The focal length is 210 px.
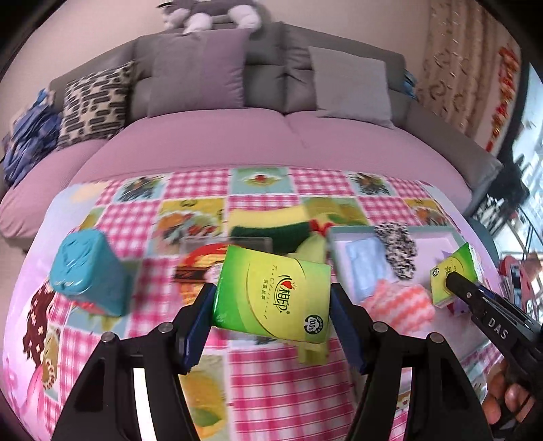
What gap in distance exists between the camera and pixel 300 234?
0.236 metres

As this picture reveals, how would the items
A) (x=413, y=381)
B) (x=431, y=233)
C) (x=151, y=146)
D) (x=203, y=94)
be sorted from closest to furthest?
(x=413, y=381), (x=431, y=233), (x=151, y=146), (x=203, y=94)

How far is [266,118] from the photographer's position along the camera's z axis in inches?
27.82

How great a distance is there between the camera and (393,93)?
33.42 inches

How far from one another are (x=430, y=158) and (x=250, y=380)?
0.947 m

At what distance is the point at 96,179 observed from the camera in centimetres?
39.1

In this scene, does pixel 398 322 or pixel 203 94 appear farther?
pixel 203 94

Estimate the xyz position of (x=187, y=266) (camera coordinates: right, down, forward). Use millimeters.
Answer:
(-80, 32, 188)

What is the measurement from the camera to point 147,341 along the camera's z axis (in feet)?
0.209

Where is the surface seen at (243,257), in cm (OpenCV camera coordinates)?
(-1.5, 1.4, 11.4)

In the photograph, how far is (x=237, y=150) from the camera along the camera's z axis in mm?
497

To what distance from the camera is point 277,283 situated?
10.9 centimetres

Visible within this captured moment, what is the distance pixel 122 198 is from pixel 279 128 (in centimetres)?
52.4

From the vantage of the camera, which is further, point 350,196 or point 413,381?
point 350,196

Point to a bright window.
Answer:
(529, 135)

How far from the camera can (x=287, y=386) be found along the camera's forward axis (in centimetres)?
17.1

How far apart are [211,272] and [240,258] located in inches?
3.32

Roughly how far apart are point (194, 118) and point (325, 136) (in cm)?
46.5

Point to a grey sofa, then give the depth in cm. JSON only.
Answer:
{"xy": [271, 78], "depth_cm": 76.5}
